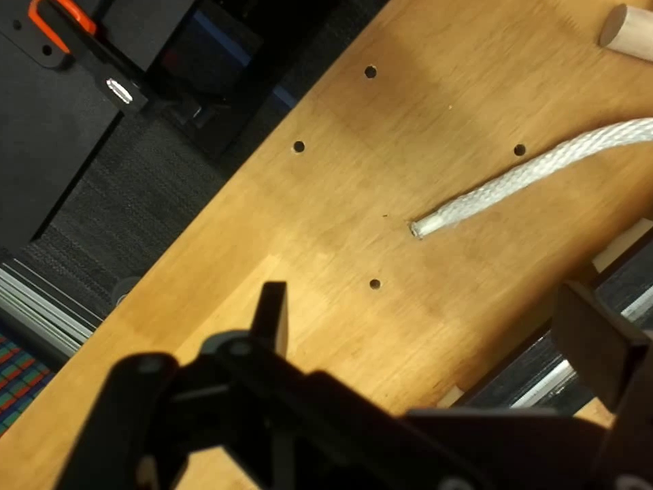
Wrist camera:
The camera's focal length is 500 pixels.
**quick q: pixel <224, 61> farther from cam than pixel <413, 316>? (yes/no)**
Yes

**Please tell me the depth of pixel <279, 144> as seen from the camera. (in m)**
0.416 meters

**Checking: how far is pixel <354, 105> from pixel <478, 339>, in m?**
0.233 meters

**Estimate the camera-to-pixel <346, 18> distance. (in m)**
1.212 meters

